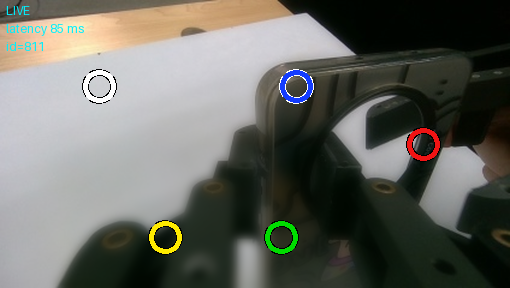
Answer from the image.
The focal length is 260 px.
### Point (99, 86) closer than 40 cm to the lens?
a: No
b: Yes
b

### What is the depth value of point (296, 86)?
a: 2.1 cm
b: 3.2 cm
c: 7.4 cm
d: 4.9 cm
c

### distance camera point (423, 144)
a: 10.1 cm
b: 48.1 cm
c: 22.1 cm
a

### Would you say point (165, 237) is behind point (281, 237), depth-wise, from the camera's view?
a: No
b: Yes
a

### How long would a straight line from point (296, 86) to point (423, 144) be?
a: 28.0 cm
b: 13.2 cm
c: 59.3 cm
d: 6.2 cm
d

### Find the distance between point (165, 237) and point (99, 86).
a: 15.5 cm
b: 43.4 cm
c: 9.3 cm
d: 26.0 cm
d

